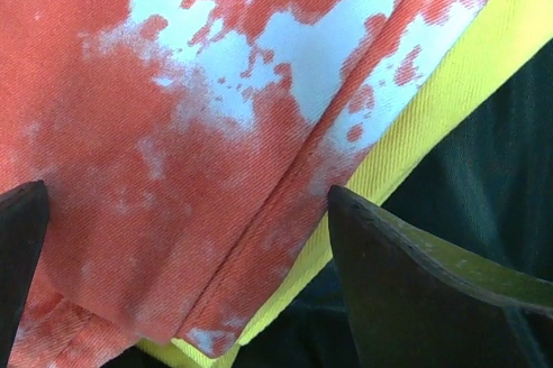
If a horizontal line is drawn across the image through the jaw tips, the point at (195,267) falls below it.
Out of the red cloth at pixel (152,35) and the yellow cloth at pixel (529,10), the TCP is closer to the red cloth.
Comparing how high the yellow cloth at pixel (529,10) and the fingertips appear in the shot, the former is higher.
